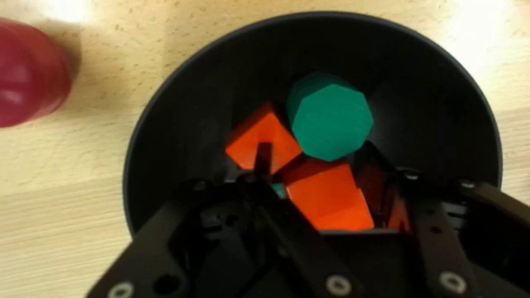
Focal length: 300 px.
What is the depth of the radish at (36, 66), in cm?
14.7
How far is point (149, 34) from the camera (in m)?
0.170
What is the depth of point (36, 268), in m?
0.230
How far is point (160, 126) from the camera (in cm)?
13.5
